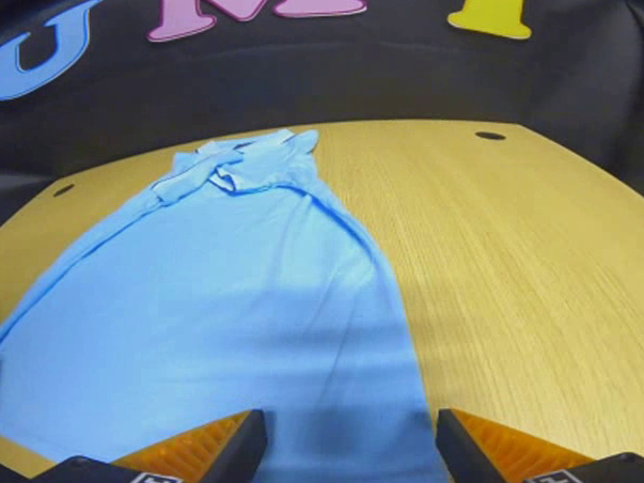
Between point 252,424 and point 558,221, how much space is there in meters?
0.36

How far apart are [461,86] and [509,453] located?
74.6 cm

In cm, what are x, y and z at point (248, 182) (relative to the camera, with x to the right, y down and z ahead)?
(-9.6, -9.1, 41.0)

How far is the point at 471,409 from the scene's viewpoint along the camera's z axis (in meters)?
0.14

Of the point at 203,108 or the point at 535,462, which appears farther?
the point at 203,108

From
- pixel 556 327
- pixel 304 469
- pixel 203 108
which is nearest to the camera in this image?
pixel 304 469

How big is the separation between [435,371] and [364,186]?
0.27 metres

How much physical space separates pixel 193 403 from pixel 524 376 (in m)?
0.20

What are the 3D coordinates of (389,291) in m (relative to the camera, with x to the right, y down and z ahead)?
(0.047, 0.039, 0.221)

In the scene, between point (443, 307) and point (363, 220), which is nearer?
point (443, 307)

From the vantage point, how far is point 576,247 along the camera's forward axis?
0.24 meters

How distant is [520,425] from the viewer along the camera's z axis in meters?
0.12

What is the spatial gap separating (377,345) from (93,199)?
0.62m

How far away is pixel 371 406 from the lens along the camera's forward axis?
0.497 ft

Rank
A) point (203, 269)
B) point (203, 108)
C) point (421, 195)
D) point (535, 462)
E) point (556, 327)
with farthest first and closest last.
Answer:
point (203, 108), point (421, 195), point (203, 269), point (556, 327), point (535, 462)

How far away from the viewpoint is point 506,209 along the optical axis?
30.8 centimetres

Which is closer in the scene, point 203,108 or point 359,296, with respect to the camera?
point 359,296

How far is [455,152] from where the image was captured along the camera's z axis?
46.9 centimetres

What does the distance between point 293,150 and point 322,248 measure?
298 mm

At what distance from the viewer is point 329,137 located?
57.5cm

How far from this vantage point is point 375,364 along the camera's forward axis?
174 mm

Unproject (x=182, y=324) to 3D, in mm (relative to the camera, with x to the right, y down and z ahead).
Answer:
(-106, 65, 217)

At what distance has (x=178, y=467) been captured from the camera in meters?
0.07
